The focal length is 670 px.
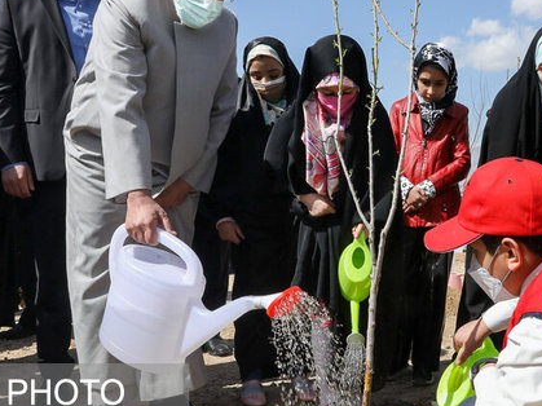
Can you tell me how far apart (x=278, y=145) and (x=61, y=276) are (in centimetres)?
120

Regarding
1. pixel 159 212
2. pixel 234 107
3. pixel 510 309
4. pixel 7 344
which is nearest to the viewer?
pixel 510 309

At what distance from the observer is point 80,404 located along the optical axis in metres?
3.31

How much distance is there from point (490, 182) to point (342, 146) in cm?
152

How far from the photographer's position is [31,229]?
11.0 ft

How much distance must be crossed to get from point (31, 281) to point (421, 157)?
3.39 metres

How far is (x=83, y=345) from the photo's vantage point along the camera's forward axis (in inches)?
112

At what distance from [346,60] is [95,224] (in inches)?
53.2

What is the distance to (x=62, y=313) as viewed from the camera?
3321 mm

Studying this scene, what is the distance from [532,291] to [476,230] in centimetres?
22

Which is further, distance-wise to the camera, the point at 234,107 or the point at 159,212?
the point at 234,107

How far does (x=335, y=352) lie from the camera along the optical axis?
3118 mm

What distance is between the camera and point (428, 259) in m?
3.51

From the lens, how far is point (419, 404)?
10.8ft

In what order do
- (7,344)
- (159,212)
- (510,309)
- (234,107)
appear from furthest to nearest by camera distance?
1. (7,344)
2. (234,107)
3. (159,212)
4. (510,309)

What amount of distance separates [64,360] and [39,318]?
0.23m

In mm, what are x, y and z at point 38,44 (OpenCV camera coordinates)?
(-1119, -765, 3394)

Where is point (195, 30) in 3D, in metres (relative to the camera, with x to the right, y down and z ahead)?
(-0.31, -0.72, 2.86)

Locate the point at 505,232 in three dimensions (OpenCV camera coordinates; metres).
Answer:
(0.59, 0.07, 1.64)

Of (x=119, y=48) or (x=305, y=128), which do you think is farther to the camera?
(x=305, y=128)

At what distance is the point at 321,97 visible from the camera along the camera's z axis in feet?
10.6

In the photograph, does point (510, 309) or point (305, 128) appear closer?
point (510, 309)

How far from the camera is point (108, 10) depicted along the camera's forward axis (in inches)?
110
